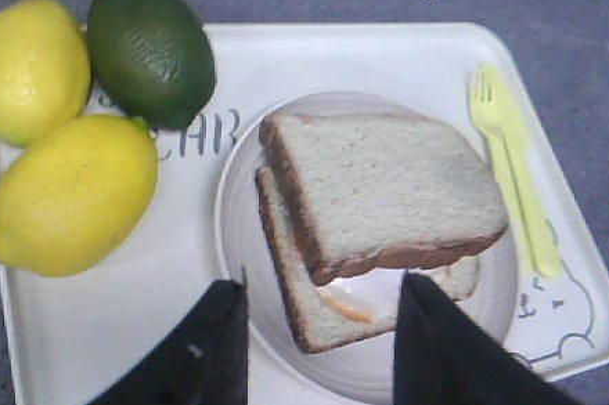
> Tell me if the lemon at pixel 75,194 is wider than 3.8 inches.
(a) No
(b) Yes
a
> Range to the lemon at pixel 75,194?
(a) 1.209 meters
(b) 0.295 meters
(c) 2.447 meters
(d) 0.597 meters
b
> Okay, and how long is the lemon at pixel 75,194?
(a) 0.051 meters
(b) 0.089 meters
b
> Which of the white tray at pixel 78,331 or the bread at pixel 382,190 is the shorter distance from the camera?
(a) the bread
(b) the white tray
b
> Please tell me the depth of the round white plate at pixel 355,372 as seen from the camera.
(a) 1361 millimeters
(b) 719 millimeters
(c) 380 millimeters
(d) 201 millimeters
c
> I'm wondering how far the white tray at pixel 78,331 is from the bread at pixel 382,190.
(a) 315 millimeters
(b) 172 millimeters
b
